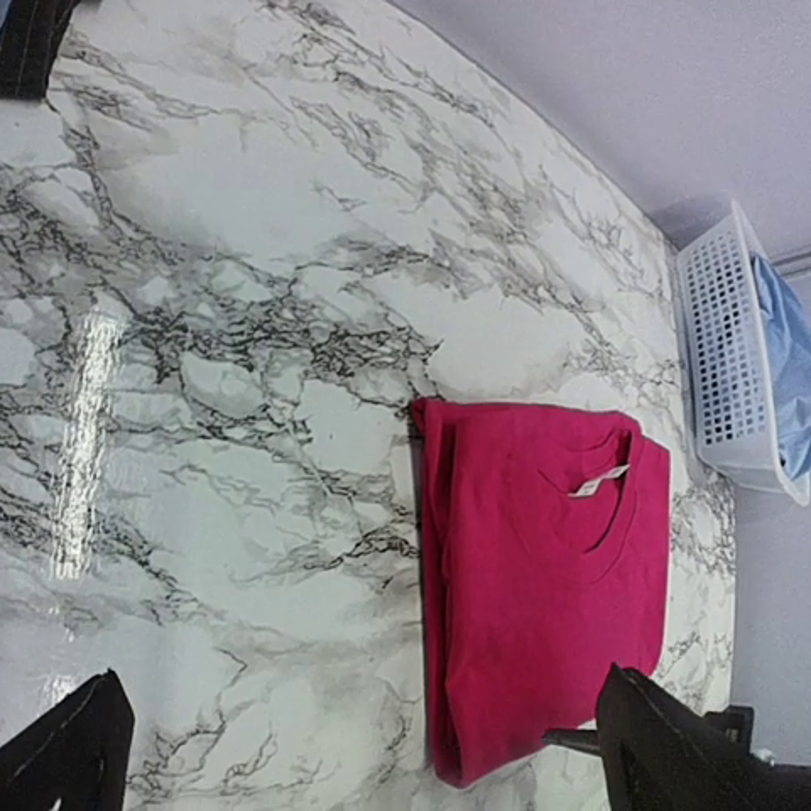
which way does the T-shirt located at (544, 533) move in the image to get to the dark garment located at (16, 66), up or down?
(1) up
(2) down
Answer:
(1)
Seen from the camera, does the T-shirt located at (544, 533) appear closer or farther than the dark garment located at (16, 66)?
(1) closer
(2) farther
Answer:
(2)
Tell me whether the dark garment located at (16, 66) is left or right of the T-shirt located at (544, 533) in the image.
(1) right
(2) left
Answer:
(2)
